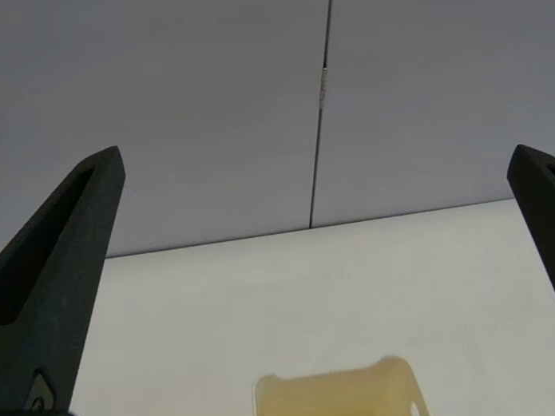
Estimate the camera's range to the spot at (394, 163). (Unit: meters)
0.56
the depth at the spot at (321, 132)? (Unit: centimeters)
50
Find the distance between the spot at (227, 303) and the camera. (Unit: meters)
0.55
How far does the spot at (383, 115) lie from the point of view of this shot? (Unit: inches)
20
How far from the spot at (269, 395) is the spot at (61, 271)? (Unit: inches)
13
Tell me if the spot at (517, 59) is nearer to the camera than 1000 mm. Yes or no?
yes
